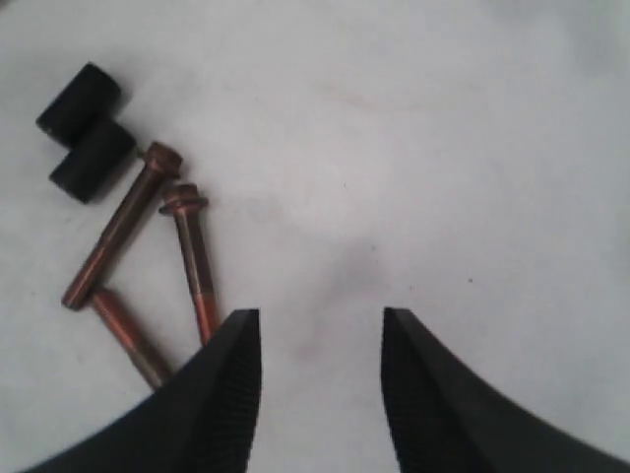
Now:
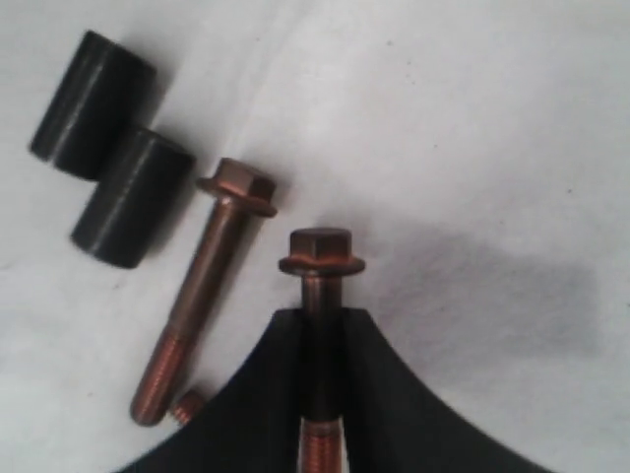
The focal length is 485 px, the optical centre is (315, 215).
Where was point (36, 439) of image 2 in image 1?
out of view
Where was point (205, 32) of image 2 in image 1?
[151, 79]
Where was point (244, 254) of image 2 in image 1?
[156, 208]
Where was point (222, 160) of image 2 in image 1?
[154, 142]
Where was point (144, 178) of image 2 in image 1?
[103, 146]
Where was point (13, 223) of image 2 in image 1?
[2, 174]
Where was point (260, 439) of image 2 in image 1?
on the gripper
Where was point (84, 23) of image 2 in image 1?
[77, 64]
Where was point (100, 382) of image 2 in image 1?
[42, 285]
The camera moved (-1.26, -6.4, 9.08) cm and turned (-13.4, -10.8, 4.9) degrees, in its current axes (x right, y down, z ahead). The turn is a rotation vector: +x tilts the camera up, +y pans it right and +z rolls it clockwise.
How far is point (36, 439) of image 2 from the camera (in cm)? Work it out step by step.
In image 1: out of view, so can't triangulate
Depth ≈ 14.9 cm
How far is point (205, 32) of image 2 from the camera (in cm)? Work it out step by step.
In image 1: (151, 79)
Lens distortion: small
Without the rotation = (151, 79) rotated by (13.4, 10.8, -4.9) degrees = (221, -32)
Disparity in y = -32 - 32 = -64 px
Pixels from centre = -32 - 215 = -247 px
Depth = (focal length × move down - pixels from centre × move ahead) / disparity = (485 × (-6.4) - (-247) × 9.08) / (-64) = (-3104 - (-2242.76)) / (-64) = -861.24 / (-64) = 13.5 cm
